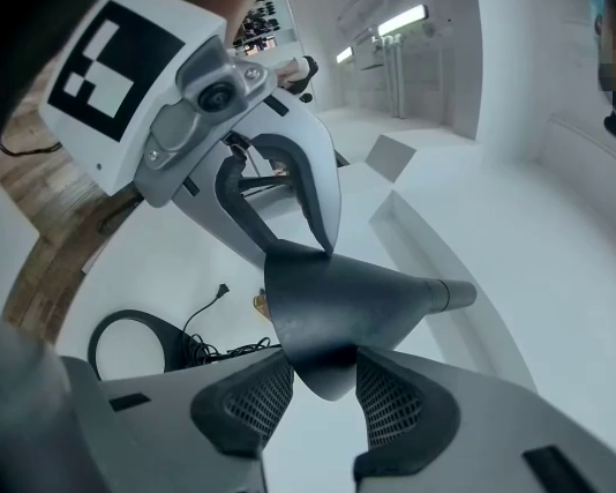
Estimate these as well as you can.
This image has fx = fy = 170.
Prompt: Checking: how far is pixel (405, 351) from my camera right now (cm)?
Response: 46.2cm

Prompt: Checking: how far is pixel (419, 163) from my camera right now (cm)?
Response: 74.1cm

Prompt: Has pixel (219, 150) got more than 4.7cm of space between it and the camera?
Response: yes

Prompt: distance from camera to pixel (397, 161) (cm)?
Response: 81.5cm

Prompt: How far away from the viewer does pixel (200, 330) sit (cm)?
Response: 35.3cm

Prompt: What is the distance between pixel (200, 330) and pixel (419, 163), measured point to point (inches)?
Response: 42.9in

